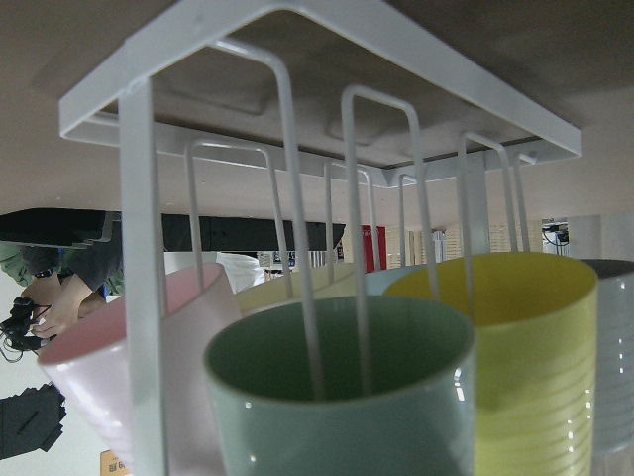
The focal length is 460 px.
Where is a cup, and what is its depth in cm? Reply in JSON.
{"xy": [410, 426], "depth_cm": 10.0}
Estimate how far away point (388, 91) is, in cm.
18.4
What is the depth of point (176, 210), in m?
0.542
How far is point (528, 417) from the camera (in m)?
0.148
